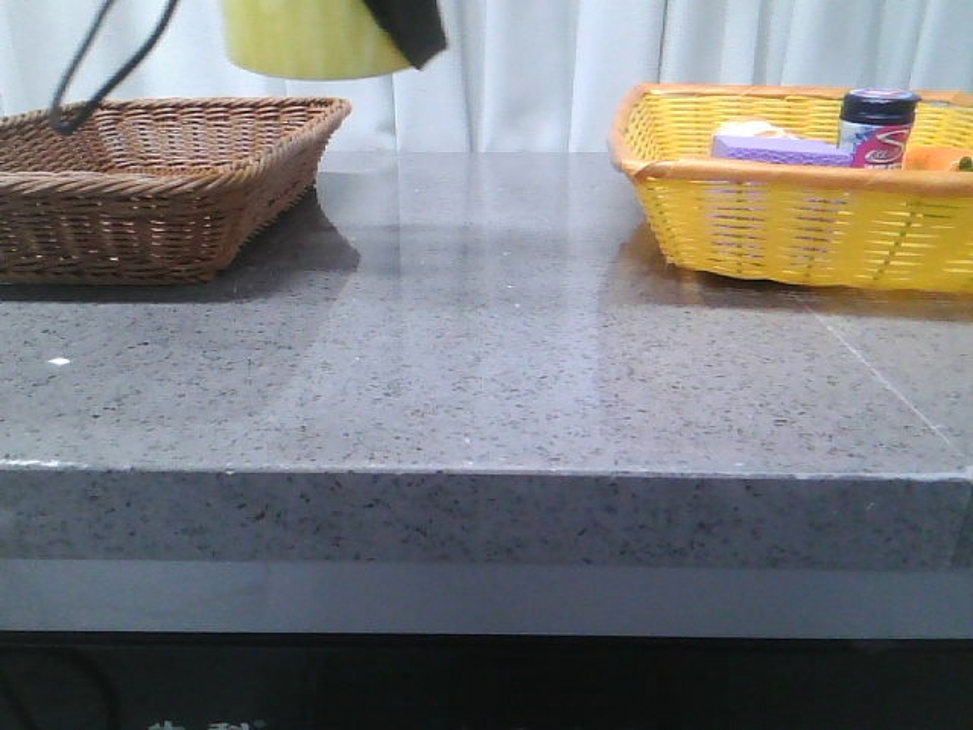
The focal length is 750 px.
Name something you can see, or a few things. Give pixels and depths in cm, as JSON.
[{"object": "yellow woven basket", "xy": [843, 227], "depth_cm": 35.3}, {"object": "dark lidded gum jar", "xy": [874, 126], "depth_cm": 52.3}, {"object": "purple foam block", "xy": [742, 149], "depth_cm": 38.7}]
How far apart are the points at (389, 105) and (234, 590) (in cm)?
64.4
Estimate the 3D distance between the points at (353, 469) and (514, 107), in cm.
65.1
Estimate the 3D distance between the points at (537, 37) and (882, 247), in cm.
55.2
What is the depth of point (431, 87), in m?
0.803
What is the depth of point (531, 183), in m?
0.858
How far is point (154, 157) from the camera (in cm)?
66.8
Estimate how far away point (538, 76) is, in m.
0.814
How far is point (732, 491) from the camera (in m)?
0.251
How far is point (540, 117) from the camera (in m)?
0.833
